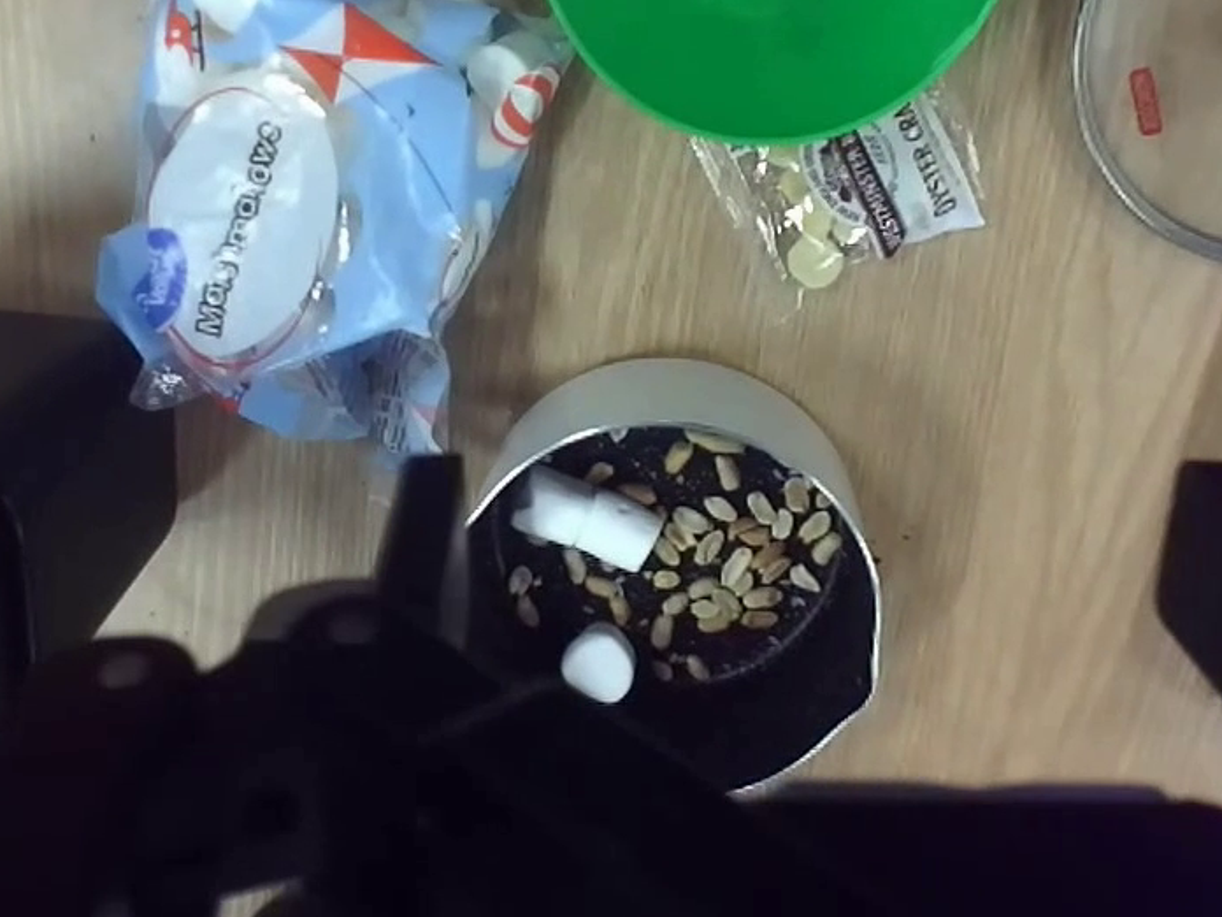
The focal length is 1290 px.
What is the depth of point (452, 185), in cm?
46.4
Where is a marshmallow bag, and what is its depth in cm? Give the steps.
Position in the image: (346, 79)
Edges: (139, 148), (492, 232)
Span in pixels = √((492 − 139)² + (232 − 148)²) = 363 px
Physical span ≈ 13.1 cm
Distance from the camera = focal length × physical span ÷ span in pixels = 1290 × 13.1 ÷ 363 = 46.6 cm
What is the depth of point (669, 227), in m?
0.52
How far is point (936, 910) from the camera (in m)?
0.08
